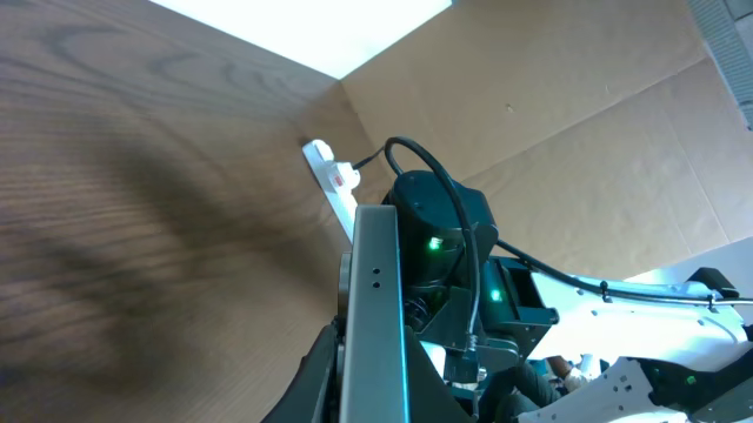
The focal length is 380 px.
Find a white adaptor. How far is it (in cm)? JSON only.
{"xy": [338, 178], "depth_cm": 65.5}
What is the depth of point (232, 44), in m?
0.631
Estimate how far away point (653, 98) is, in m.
0.851
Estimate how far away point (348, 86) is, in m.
1.087
